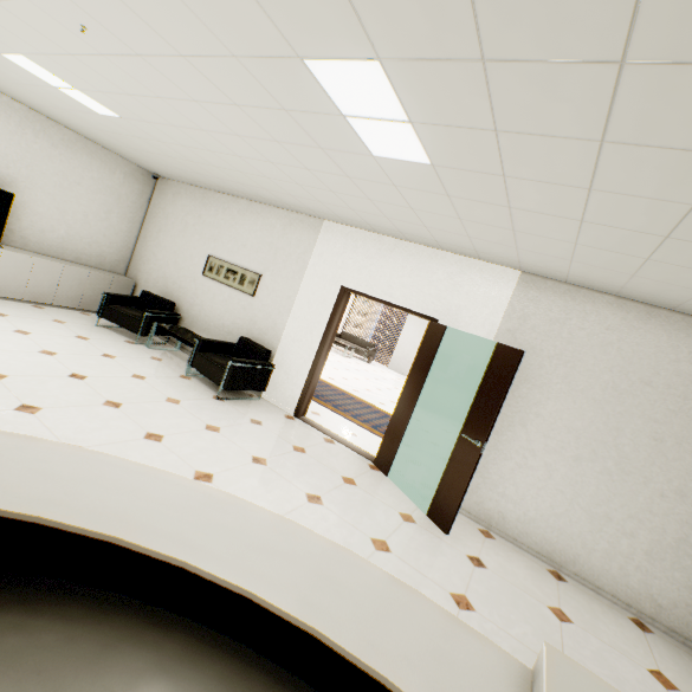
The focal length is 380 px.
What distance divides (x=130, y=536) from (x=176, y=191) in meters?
8.06

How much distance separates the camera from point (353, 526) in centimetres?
350

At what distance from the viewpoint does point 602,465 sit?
13.3 feet

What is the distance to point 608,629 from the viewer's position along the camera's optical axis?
11.2 feet

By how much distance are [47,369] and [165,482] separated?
414 centimetres

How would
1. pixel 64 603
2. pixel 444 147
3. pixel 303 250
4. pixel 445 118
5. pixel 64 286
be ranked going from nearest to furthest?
pixel 64 603 < pixel 445 118 < pixel 444 147 < pixel 303 250 < pixel 64 286

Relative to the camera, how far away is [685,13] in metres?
1.08

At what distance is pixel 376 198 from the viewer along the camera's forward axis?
12.6 feet

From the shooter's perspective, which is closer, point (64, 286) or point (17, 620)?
point (17, 620)

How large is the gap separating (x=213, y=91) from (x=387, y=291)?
3.19 m

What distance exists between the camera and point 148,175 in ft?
25.3

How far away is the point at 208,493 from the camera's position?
1.26m

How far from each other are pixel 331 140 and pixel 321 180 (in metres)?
1.12

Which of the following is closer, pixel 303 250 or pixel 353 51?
pixel 353 51

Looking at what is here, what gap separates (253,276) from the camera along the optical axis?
646cm

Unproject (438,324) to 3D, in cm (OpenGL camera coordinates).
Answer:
(117, 28, -480)

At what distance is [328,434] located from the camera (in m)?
5.60

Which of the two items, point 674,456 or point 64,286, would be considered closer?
point 674,456

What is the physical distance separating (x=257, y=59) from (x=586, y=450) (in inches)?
182

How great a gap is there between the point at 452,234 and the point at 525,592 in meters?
3.56

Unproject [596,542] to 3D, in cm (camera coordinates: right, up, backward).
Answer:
(264, -206, -402)

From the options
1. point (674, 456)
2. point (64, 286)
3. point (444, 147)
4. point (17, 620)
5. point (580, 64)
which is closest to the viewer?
point (17, 620)

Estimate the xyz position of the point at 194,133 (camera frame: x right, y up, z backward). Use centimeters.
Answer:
(-161, 227, -398)
